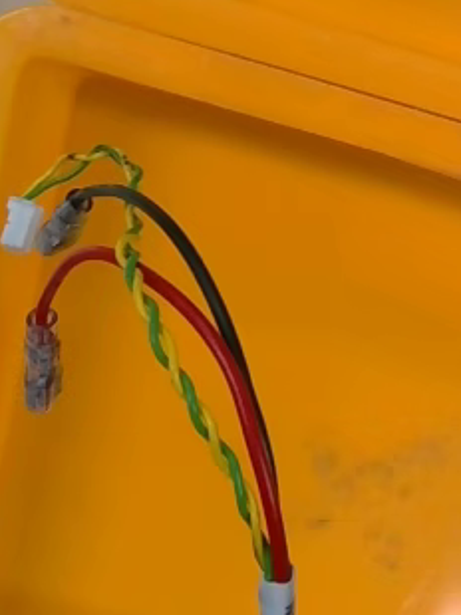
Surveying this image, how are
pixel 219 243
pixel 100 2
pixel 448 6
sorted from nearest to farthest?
pixel 100 2 → pixel 448 6 → pixel 219 243

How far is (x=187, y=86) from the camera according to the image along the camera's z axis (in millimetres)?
229

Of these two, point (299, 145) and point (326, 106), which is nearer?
point (326, 106)

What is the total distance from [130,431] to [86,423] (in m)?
0.018

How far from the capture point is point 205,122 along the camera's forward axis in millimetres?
295

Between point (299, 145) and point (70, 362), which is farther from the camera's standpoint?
point (70, 362)

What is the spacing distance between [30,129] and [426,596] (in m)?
0.257

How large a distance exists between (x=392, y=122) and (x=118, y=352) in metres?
0.151

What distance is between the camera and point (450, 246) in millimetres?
303

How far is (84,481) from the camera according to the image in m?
0.339

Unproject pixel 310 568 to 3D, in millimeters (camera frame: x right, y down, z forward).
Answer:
(35, 114, 346)

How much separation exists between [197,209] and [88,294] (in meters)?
0.056

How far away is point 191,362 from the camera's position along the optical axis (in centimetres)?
32.1

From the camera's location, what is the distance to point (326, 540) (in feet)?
1.121

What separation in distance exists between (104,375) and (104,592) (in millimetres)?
102

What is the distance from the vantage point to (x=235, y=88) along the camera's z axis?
22.8 cm

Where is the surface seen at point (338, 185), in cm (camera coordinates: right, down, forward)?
(4.2, -4.7, 29.9)

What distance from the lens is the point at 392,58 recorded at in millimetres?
224

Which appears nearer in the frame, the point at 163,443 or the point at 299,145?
the point at 299,145

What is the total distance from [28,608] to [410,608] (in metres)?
0.169

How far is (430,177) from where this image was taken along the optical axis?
29.6 cm

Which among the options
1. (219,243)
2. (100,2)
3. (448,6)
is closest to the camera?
(100,2)

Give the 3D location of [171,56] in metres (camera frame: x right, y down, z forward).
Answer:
(-0.017, -0.073, 0.227)
